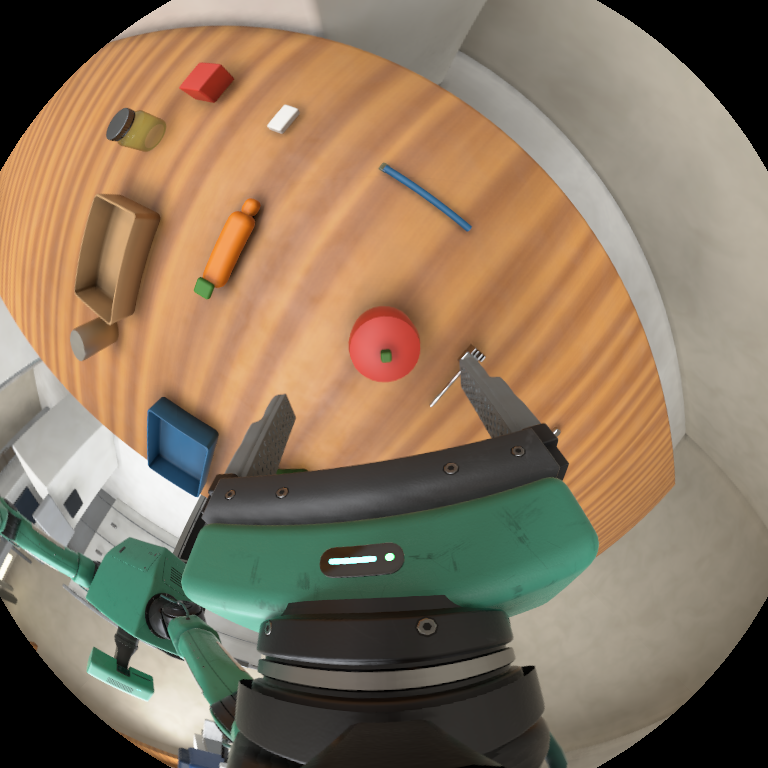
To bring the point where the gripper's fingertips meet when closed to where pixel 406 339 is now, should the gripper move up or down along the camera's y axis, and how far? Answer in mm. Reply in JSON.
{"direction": "up", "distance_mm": 52}

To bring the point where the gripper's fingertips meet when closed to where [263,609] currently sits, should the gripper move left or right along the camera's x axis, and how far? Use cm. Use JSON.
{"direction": "left", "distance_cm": 2.1}

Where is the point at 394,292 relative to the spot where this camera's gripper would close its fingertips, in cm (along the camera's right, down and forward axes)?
(2.0, -12.0, 15.9)

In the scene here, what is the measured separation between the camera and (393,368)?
11.75 inches

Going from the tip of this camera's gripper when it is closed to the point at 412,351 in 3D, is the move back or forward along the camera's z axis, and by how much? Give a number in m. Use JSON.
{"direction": "forward", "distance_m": 0.129}

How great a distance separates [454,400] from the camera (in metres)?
0.404

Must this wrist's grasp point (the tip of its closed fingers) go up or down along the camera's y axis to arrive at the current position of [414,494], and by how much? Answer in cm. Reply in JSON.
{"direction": "down", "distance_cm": 2.5}

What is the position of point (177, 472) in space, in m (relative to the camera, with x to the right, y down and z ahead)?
(-0.460, 0.197, 0.441)

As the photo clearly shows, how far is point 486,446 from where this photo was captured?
0.073 m

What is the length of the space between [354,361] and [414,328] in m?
0.078

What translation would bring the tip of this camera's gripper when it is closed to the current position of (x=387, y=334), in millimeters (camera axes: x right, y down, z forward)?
(10, -57, 115)

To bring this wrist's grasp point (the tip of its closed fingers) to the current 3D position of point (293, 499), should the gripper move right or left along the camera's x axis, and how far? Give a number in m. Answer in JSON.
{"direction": "left", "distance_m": 0.020}

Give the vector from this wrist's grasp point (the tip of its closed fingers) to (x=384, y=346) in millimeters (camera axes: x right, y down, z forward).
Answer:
(7, -45, 121)

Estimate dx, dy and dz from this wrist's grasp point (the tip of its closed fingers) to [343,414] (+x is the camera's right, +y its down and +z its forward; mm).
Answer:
(-56, 44, 241)

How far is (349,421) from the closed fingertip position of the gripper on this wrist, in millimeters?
258

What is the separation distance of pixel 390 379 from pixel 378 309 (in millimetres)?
84

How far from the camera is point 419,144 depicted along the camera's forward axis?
23.1 cm

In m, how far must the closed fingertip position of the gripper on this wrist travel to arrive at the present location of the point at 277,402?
0.060

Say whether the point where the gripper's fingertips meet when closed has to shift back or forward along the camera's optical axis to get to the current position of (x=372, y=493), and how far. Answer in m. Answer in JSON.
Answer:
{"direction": "back", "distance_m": 0.098}

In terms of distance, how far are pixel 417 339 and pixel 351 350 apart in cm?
7.5
